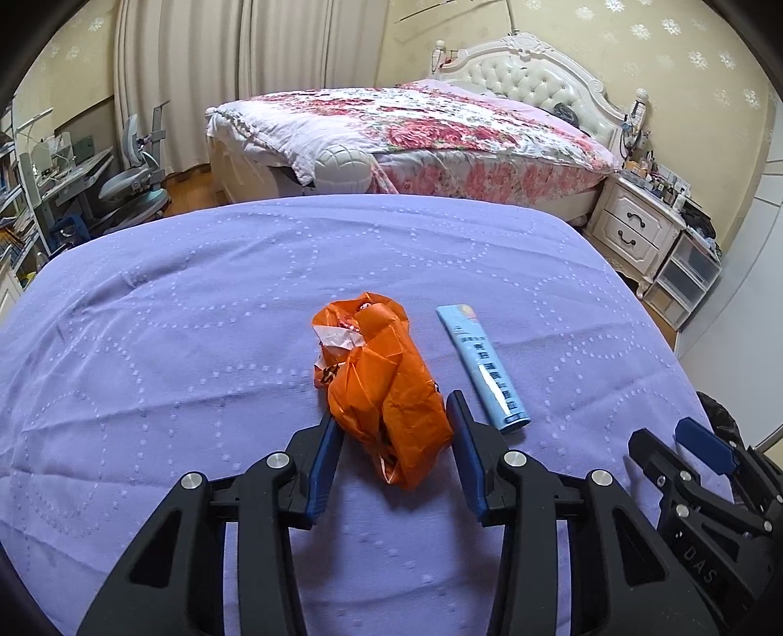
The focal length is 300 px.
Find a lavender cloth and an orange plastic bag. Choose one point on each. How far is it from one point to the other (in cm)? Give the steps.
Lavender cloth: at (156, 354), depth ≈ 14.0 cm
Orange plastic bag: at (384, 398), depth ≈ 9.6 cm
Offset in the image plane ≈ 14.3 cm
Depth offset = 14.0 - 9.6 = 4.4 cm
Total distance = sqrt(offset in the image plane^2 + depth offset^2) = sqrt(14.3^2 + 4.4^2) = 15.0 cm
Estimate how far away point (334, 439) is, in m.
0.094
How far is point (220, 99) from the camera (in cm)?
157.8
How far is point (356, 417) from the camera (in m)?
0.098
